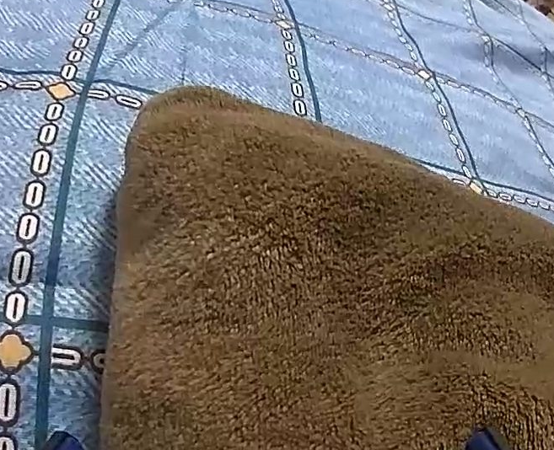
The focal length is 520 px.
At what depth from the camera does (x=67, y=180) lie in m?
0.18

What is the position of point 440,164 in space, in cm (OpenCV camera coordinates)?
(10.7, -4.1, 33.0)

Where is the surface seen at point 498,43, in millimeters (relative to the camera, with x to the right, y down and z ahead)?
(262, -224, 558)

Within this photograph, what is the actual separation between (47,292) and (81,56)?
0.455ft

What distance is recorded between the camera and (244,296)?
0.11 m

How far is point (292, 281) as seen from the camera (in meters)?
0.12

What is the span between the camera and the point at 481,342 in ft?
0.40

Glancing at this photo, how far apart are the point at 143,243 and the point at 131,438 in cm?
4.8

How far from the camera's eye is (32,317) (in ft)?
0.47

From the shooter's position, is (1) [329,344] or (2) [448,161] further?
(2) [448,161]

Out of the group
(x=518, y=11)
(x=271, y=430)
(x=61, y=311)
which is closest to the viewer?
(x=271, y=430)

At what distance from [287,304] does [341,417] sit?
28 millimetres

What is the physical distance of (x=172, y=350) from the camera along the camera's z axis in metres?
0.10

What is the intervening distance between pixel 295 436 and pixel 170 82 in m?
0.20

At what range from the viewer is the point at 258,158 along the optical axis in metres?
0.14

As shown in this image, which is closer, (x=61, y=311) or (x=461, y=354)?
(x=461, y=354)

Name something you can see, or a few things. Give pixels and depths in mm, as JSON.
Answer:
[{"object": "brown fleece pants", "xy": [333, 377], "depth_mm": 109}]

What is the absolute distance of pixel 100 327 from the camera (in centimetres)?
15.4
